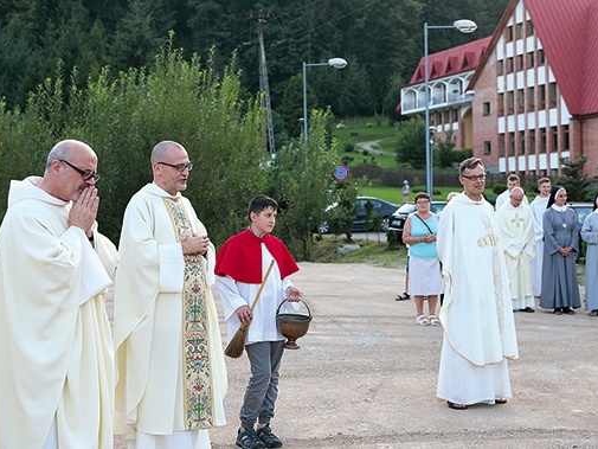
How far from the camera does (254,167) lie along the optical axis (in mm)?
31208

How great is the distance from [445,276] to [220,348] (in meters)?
3.29

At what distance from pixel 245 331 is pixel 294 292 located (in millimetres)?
498

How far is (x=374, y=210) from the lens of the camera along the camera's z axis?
42680 millimetres

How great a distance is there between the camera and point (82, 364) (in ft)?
18.1

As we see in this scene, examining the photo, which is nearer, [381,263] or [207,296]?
[207,296]

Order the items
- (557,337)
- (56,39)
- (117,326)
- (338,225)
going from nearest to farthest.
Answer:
(117,326) → (557,337) → (338,225) → (56,39)

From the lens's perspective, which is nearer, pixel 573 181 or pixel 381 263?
pixel 381 263

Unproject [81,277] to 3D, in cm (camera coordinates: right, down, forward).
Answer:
(-123, 30, 553)

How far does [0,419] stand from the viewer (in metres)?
5.43

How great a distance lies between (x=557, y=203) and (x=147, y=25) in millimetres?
56703

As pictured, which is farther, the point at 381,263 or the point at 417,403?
the point at 381,263

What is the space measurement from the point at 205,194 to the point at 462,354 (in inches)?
832

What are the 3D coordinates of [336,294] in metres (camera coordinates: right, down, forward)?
(0.75, 1.39, 19.40)

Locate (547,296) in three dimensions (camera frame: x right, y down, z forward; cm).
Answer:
(430, 125, 1679)

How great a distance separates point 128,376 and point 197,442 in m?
0.67

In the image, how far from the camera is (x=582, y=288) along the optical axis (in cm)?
2106

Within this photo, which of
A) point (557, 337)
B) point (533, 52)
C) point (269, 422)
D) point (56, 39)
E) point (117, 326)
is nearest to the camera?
point (117, 326)

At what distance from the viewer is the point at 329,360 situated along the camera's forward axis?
11801 millimetres

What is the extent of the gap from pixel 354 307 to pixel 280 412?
8.39 metres

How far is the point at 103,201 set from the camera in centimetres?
2975

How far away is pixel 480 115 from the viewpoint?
7146 centimetres

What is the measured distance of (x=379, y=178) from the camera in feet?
238
